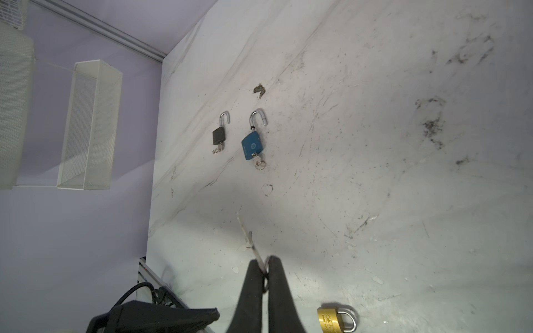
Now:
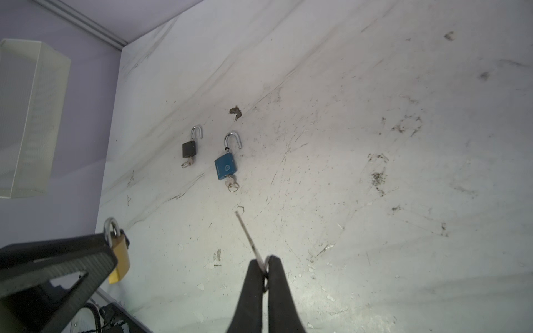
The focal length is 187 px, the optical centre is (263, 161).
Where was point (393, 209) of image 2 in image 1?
[458, 163]
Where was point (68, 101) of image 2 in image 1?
[124, 111]
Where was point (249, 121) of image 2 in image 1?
[273, 96]
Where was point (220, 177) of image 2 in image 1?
[247, 157]
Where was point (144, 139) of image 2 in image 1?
[182, 135]
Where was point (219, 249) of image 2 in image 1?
[250, 231]
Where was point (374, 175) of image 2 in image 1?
[426, 124]
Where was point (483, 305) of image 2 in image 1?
out of view
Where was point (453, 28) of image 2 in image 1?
out of view
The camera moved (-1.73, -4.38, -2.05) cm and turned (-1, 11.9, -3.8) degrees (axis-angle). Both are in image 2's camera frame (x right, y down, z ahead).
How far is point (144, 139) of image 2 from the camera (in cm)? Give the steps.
In image 1: (182, 135)
Lens distortion: small
With the camera's turn undone = (182, 135) rotated by (1, -11.9, 3.8) degrees = (133, 121)
Parallax in y = 121 − 139 = -18 px
Pixels from centre = 121 − 161 = -40 px
Depth = (focal length × move down − pixels from centre × move ahead) ÷ parallax = (187 × (-4.38) − (-40) × (-2.05)) ÷ (-18) = (-819.06 − 82) ÷ (-18) = -901.06 ÷ (-18) = 50.1 cm
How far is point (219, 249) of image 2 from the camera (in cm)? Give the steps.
In image 1: (250, 231)
Lens distortion: small
With the camera's turn undone = (250, 231) rotated by (1, -11.9, 3.8) degrees = (205, 228)
Parallax in y = 228 − 249 = -21 px
Pixels from centre = 228 − 161 = 67 px
Depth = (focal length × move down − pixels from centre × move ahead) ÷ parallax = (187 × (-4.38) − 67 × (-2.05)) ÷ (-21) = (-819.06 − (-137.35)) ÷ (-21) = -681.71 ÷ (-21) = 32.5 cm
